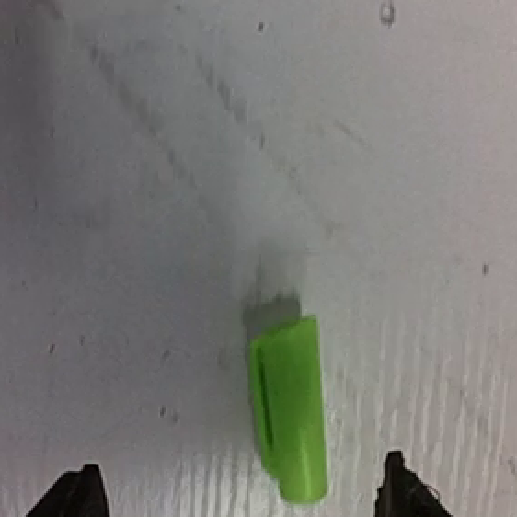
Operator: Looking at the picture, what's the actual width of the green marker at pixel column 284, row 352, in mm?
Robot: 15 mm.
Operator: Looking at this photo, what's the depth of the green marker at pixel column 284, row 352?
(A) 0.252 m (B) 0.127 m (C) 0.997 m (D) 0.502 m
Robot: B
